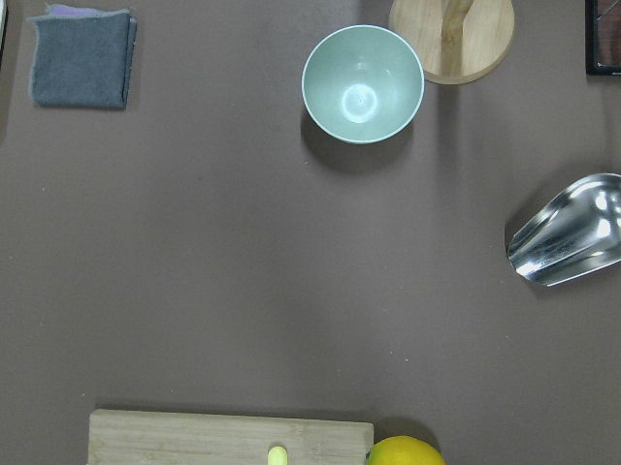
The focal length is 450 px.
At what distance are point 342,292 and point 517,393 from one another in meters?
0.228

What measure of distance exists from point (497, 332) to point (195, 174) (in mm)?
403

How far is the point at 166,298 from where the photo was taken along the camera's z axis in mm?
542

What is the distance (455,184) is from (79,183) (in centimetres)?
46.2

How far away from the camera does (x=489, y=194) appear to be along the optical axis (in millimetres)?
528

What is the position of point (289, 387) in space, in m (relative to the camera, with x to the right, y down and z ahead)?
(-0.026, 0.184, 0.524)

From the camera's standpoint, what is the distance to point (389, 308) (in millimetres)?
525

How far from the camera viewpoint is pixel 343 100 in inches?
21.14

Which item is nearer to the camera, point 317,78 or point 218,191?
point 317,78

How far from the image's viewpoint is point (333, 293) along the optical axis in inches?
20.87

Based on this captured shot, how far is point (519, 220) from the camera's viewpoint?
1.717 feet

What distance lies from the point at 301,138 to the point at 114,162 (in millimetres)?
235

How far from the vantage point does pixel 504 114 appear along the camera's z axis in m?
0.535

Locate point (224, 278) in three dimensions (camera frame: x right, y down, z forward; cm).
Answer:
(-10.5, 5.7, 54.0)

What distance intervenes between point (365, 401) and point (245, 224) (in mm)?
251

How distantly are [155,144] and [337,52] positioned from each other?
0.248 m

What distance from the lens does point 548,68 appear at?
0.536 m

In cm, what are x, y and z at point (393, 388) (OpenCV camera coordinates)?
(9.4, 18.2, 51.7)

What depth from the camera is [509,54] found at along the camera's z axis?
540 millimetres
